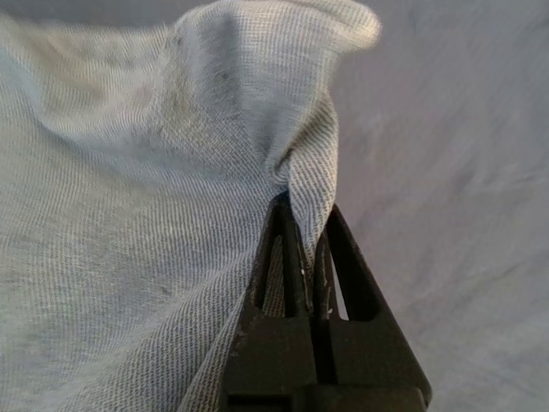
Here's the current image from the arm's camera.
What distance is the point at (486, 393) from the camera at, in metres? 0.17m
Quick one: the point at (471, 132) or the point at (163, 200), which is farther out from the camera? The point at (471, 132)
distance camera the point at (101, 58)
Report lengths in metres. 0.17m
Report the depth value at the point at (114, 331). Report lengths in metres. 0.16m
